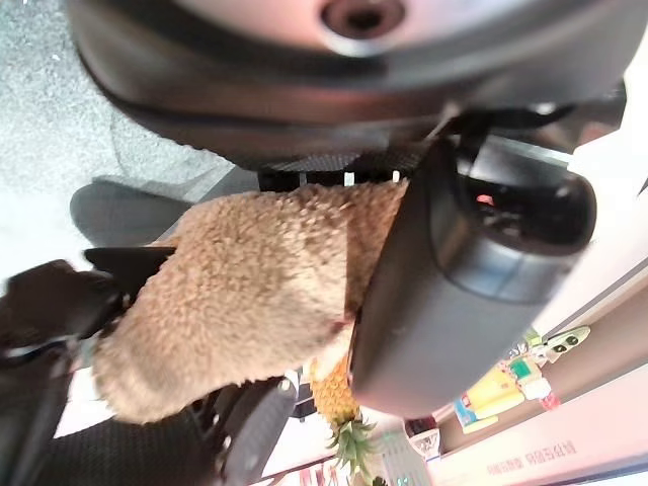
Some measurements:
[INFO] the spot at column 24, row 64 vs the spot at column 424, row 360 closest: The spot at column 424, row 360
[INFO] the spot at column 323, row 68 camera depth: 4 cm
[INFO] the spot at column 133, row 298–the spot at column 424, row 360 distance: 11 cm
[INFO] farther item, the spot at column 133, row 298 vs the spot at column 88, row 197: The spot at column 88, row 197
